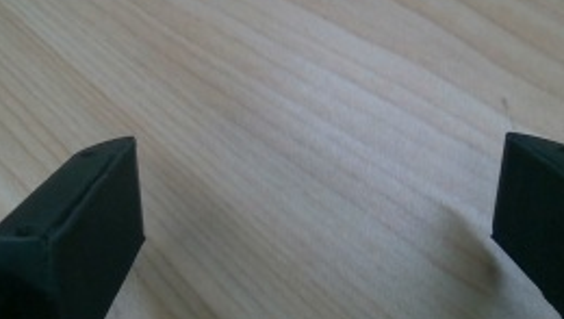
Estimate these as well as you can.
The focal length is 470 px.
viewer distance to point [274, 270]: 0.11 m
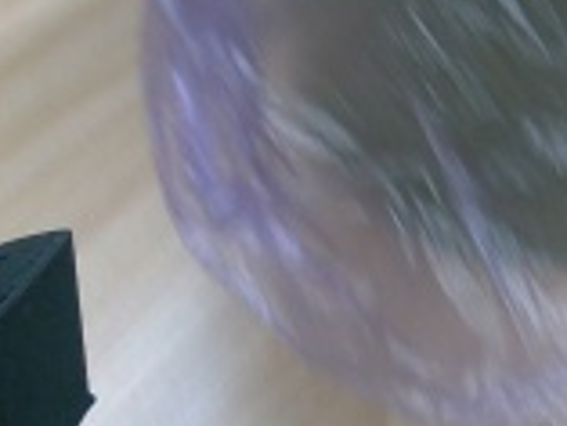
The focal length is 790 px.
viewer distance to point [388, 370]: 0.21 m
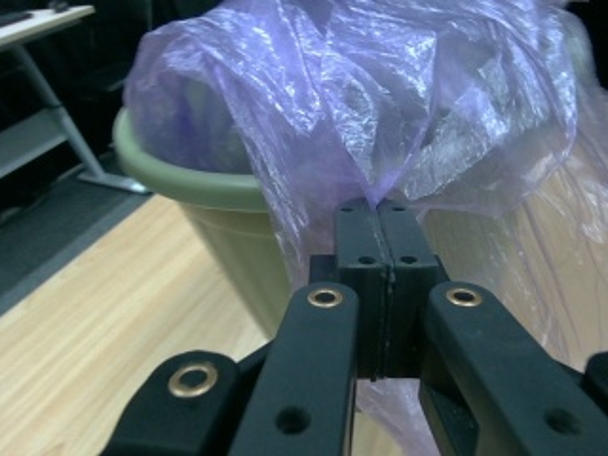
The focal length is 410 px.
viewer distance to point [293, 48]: 0.14 m
